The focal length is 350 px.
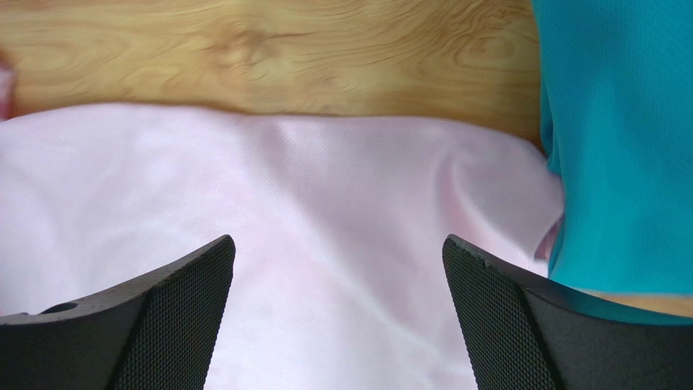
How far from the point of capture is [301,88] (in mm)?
183

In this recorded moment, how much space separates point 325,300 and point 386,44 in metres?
0.164

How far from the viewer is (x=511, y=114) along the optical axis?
0.159m

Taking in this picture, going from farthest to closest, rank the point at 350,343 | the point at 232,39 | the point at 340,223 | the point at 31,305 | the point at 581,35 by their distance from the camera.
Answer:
the point at 31,305 > the point at 350,343 > the point at 340,223 > the point at 232,39 > the point at 581,35

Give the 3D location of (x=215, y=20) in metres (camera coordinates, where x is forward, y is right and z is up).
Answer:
(0.182, -0.067, 0.091)

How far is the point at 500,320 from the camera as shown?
0.305ft

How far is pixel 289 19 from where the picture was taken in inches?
6.74

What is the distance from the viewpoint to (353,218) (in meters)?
0.205

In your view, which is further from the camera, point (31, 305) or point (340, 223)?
point (31, 305)

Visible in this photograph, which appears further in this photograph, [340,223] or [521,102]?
[340,223]

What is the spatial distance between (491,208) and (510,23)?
0.282ft

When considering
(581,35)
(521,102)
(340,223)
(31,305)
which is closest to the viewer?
(581,35)

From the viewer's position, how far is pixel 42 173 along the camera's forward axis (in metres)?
0.270

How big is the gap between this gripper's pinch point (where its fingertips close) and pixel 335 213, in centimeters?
5.8

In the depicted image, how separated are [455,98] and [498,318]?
105mm

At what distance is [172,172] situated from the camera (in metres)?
0.231

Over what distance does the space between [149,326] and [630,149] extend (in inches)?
6.31

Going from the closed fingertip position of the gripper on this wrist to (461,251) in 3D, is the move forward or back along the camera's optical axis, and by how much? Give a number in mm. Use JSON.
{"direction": "back", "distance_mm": 26}

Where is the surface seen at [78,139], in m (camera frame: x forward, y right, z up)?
(0.245, -0.187, 0.039)

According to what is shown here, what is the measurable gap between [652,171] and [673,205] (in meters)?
0.015

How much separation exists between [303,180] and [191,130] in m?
0.077

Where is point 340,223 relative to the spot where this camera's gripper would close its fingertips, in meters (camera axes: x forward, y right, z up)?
(0.059, 0.000, 0.000)

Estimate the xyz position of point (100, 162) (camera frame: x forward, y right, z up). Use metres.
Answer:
(0.247, -0.172, 0.023)

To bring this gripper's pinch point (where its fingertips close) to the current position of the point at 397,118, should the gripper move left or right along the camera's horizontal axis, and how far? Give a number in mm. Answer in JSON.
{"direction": "right", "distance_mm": 28}

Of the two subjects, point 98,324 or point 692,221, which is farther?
point 692,221

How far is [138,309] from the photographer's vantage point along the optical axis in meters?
0.077

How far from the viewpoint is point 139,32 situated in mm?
197
